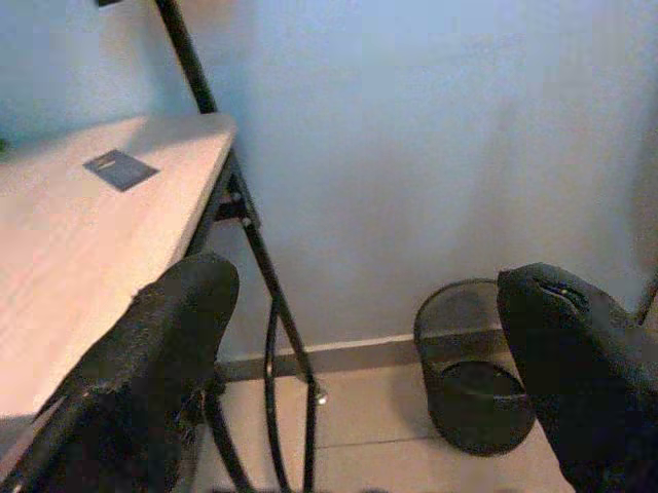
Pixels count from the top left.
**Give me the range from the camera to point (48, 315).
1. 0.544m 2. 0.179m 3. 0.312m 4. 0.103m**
3

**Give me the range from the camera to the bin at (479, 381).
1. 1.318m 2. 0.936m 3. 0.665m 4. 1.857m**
2

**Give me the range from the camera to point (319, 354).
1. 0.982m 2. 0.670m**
1

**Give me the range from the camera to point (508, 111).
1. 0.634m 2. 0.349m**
1

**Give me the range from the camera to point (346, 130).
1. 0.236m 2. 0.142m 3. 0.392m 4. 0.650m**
4

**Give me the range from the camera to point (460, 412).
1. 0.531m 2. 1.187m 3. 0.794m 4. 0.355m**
3

